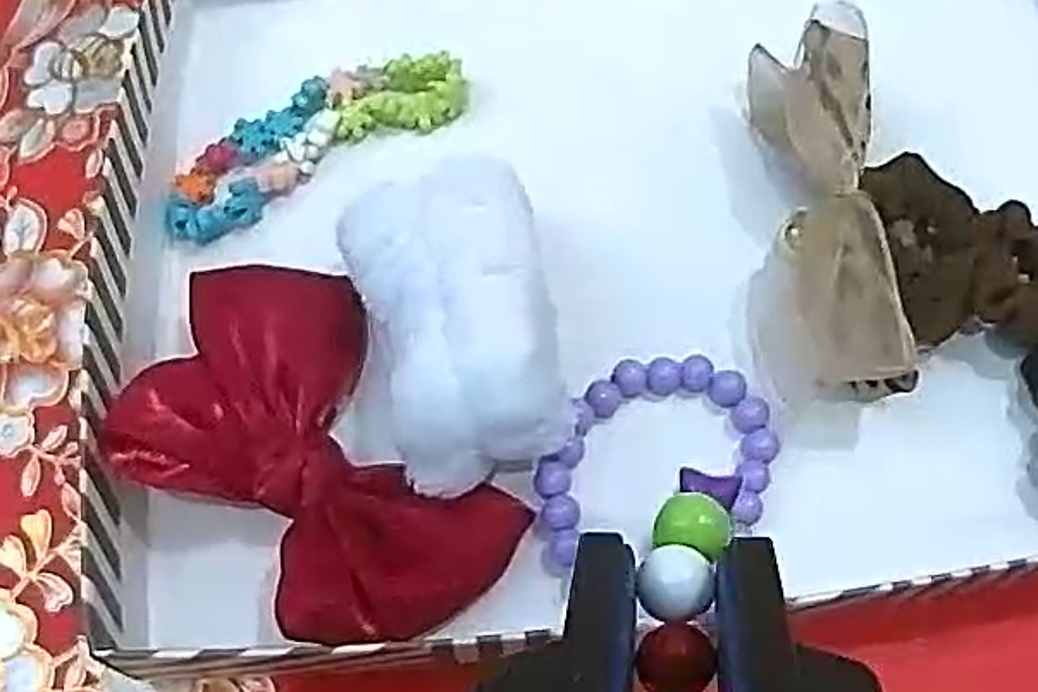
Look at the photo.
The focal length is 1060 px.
To wedge a folded napkin into the gap between the white fluffy scrunchie at <444, 262> and the red scrunchie at <234, 417>, which side of the white fluffy scrunchie at <444, 262> should it go against, from the camera's view: right or left?
left
If the image's left-right axis were kept as is, which side of the red scrunchie at <234, 417> would the white fluffy scrunchie at <444, 262> be on: right or left?
right
